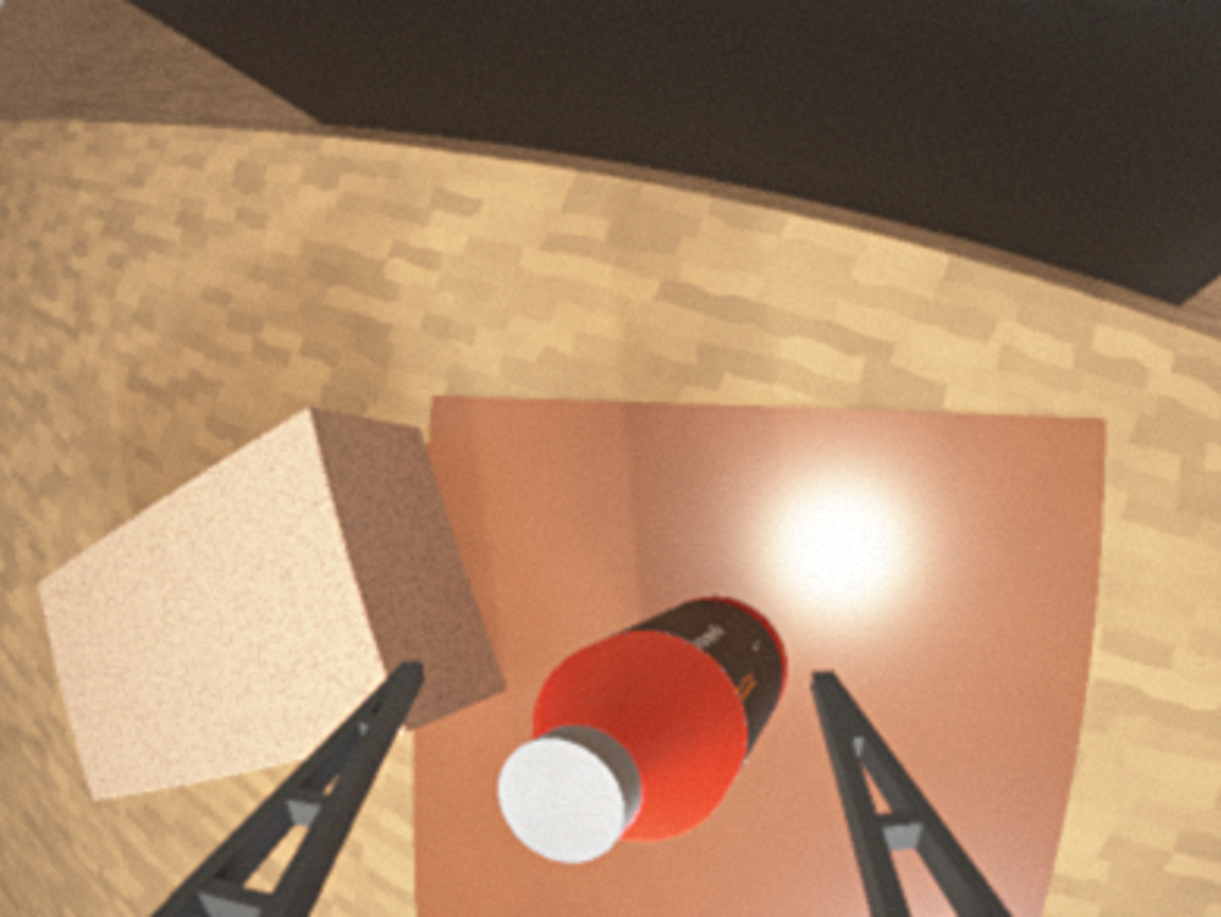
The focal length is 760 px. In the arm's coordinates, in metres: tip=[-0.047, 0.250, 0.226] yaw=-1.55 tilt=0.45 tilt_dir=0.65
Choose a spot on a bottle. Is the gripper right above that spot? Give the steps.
Bottle: at (645, 730)
Going straight down, the gripper lands at: (760, 588)
Gap right in the image ~ -0.006 m
Gap up in the image ~ -0.021 m
Image right, in the arm's axes = (cos(yaw), sin(yaw)) = (cos(-1.55), sin(-1.55)) = (0.021, -1.000)
Image up, in the arm's axes = (-sin(yaw), cos(yaw)) = (1.000, 0.021)
Move = gap right * image right + gap up * image up = -0.006 * (0.021, -1.000) + (-0.021) * (1.000, 0.021) = (-0.021, 0.006) m
Goal = tip + move = (-0.047, 0.250) + (-0.021, 0.006) = (-0.068, 0.256) m
Distance to move = sqrt((-0.021)**2 + 0.006**2) = 0.022 m
Lined up (within 0.02 m)? 0.022 >= 0.02, so no
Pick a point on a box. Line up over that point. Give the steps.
Box: at (265, 607)
Going straight down, the gripper lands at: (760, 588)
Gap right in the image ~ -0.184 m
Gap up in the image ~ -0.011 m
Image right, in the arm's axes = (cos(yaw), sin(yaw)) = (cos(-1.55), sin(-1.55)) = (0.021, -1.000)
Image up, in the arm's axes = (-sin(yaw), cos(yaw)) = (1.000, 0.021)
Move = gap right * image right + gap up * image up = -0.184 * (0.021, -1.000) + (-0.011) * (1.000, 0.021) = (-0.015, 0.184) m
Goal = tip + move = (-0.047, 0.250) + (-0.015, 0.184) = (-0.062, 0.434) m
Distance to move = sqrt((-0.015)**2 + 0.184**2) = 0.185 m
Lined up already (within 0.02 m)? 0.185 >= 0.02, so no
